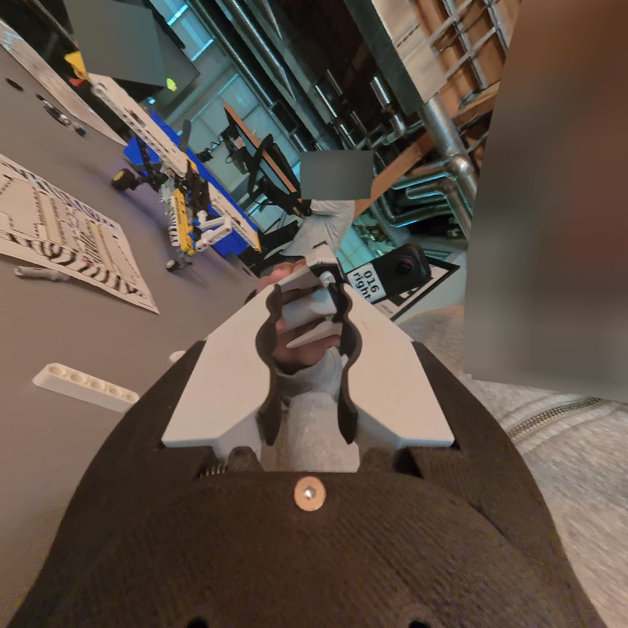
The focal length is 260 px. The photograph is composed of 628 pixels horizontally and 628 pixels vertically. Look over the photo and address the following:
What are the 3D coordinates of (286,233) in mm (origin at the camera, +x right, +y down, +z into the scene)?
(-238, -703, 2297)

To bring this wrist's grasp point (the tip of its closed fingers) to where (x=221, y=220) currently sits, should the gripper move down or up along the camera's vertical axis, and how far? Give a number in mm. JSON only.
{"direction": "up", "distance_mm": 88}

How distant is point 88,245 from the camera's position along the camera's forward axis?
8.06 inches

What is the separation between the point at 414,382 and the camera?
79 mm

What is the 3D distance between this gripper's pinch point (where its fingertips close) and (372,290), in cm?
14.5

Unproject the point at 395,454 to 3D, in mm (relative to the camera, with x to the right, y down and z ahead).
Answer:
(20, 34, 64)

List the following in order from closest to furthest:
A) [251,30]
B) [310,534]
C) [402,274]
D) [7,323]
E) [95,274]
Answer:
1. [310,534]
2. [7,323]
3. [95,274]
4. [402,274]
5. [251,30]

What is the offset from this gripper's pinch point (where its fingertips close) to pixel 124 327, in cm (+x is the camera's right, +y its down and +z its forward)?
(-12.6, 2.3, 2.2)

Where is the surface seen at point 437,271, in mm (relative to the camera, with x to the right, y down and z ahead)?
(416, -143, 888)

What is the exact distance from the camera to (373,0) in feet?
6.579

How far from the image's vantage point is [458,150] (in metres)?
2.553

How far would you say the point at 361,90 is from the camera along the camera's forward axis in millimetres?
3553

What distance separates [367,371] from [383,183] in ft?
10.964

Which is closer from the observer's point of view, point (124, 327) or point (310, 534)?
point (310, 534)

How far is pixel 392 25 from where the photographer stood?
2.079m

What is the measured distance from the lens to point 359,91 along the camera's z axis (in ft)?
11.819

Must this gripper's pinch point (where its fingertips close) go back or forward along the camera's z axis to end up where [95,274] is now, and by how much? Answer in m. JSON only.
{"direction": "forward", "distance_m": 0.029}

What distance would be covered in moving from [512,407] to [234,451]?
20.3 cm

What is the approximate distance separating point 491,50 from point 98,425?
3.761 meters

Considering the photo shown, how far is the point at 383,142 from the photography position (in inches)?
124.99

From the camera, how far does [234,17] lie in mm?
4154

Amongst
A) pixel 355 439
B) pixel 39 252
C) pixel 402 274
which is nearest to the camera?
pixel 355 439

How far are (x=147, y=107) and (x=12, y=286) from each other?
6.637m

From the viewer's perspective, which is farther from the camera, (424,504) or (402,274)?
(402,274)

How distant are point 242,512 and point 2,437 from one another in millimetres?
101

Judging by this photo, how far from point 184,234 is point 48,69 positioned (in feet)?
2.101

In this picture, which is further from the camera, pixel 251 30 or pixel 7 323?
pixel 251 30
